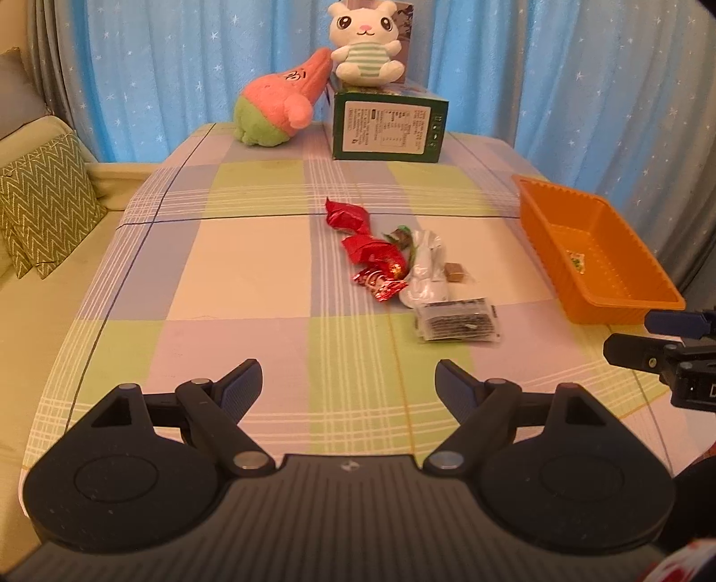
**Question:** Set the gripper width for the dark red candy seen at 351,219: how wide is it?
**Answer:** 33 millimeters.

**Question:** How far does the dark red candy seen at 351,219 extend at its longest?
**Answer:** 53 millimeters.

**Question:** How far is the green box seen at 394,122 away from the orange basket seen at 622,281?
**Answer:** 464 millimeters.

